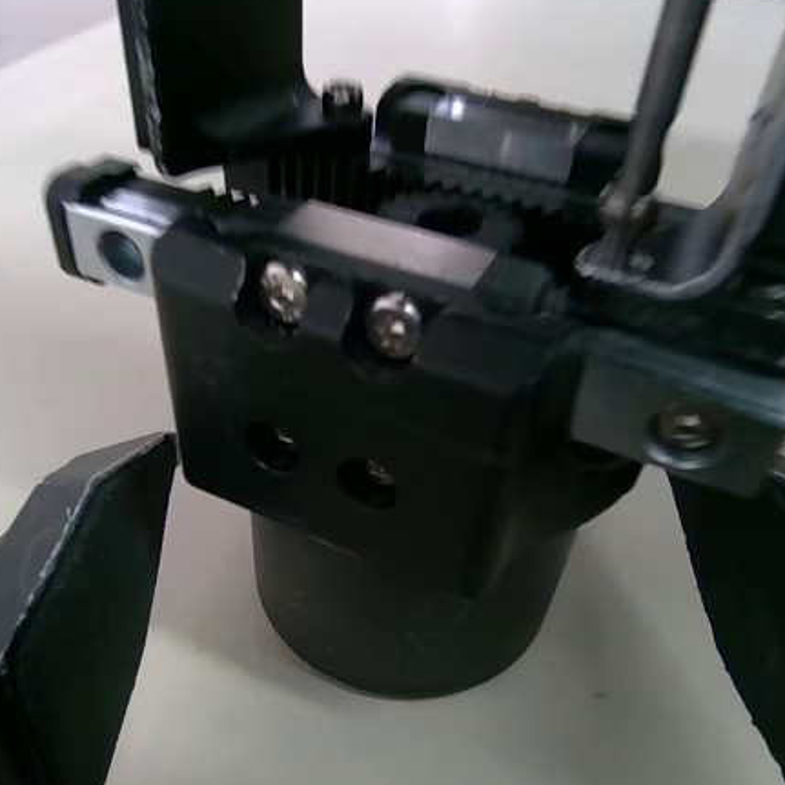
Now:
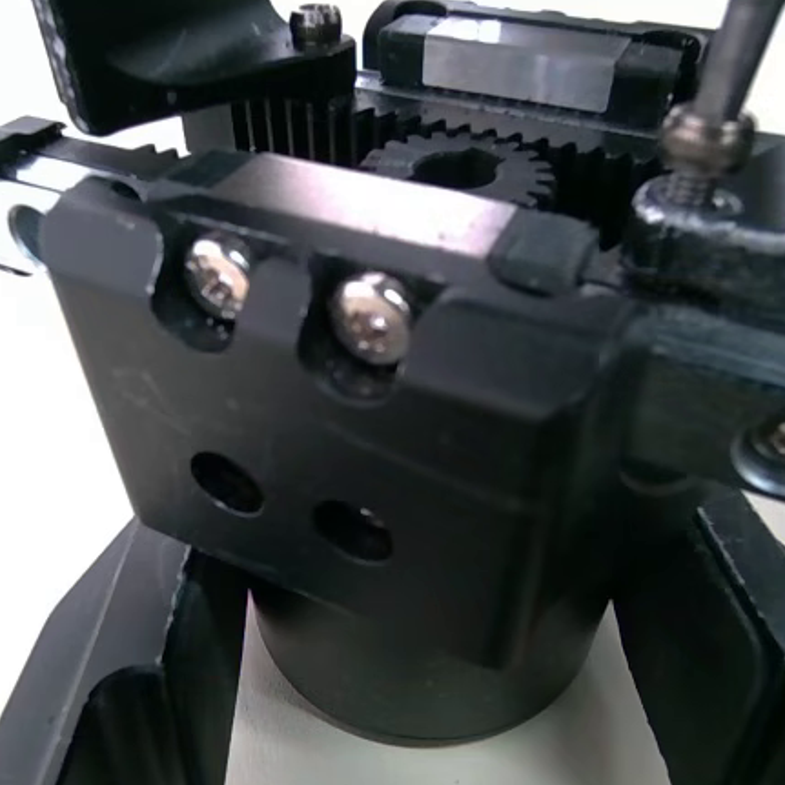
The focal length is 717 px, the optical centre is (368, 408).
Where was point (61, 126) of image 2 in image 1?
[136, 169]
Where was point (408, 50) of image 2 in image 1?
[413, 123]
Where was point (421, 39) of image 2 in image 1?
[425, 117]
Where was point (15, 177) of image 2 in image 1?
[106, 208]
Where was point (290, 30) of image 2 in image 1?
[322, 104]
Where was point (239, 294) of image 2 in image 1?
[299, 304]
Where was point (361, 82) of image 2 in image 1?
[375, 147]
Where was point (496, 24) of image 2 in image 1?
[483, 109]
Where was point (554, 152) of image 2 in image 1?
[526, 211]
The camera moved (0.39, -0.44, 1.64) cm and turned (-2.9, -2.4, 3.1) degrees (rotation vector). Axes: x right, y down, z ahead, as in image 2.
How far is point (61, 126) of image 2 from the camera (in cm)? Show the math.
In image 1: (136, 169)
Lens distortion: small
Corrected for the turn = (136, 169) rotated by (2.9, 2.4, -3.1) degrees = (151, 144)
Disparity in x = 151 - 61 = 90 px
Pixels from centre = 151 - 368 = -217 px
Depth = (focal length * move right - pixels from centre * move ahead) / disparity = (717 * 0.39 - (-217) * 1.64) / 90 = (279.63 - (-355.88)) / 90 = 635.51 / 90 = 7.1 cm
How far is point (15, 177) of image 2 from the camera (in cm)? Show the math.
In image 1: (106, 208)
Lens distortion: small
Corrected for the turn = (106, 208) rotated by (2.9, 2.4, -3.1) degrees = (125, 185)
Disparity in x = 125 - 15 = 110 px
Pixels from centre = 125 - 368 = -243 px
Depth = (focal length * move right - pixels from centre * move ahead) / disparity = (717 * 0.39 - (-243) * 1.64) / 110 = (279.63 - (-398.52)) / 110 = 678.15 / 110 = 6.2 cm
